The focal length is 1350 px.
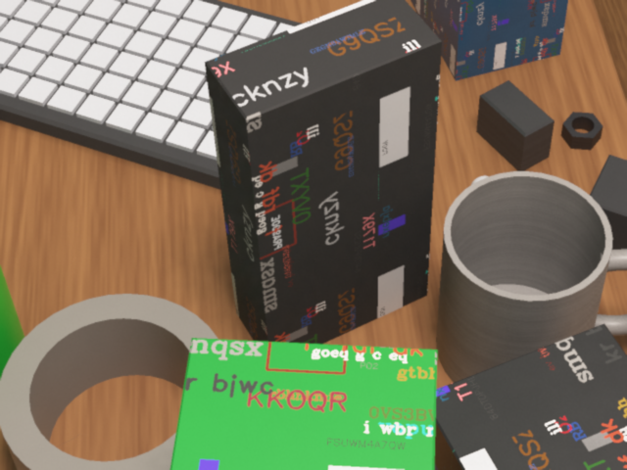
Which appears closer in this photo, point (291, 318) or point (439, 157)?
point (291, 318)

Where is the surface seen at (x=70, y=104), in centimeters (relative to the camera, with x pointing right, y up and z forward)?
(-13.8, 7.4, 76.6)

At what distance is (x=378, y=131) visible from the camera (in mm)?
579

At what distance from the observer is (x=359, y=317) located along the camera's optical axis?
67.6 centimetres

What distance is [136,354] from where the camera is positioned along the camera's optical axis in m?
0.66

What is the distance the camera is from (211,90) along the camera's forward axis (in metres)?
0.56

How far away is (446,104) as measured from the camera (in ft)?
2.56

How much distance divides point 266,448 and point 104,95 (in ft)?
1.22

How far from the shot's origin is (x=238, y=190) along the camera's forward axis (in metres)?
0.59

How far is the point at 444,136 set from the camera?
76.5cm

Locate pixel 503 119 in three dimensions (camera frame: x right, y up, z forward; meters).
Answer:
(0.103, 0.062, 0.733)

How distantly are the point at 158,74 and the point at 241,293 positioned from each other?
177 mm

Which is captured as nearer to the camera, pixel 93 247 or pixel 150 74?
pixel 93 247

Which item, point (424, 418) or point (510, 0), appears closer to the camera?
point (424, 418)

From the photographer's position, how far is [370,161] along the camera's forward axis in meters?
0.59

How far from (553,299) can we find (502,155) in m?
0.18

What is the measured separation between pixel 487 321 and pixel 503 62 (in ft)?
0.78
